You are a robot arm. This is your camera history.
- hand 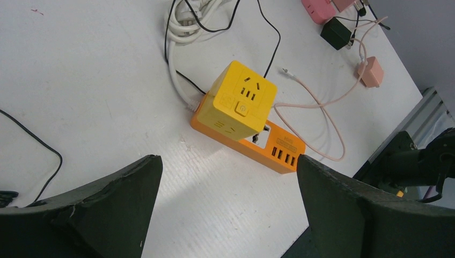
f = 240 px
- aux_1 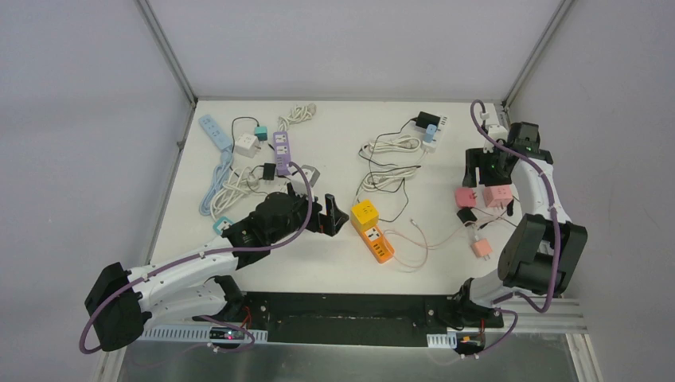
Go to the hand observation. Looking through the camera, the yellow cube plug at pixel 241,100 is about 227 mm away.
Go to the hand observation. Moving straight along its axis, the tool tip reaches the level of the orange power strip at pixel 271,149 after 92 mm.
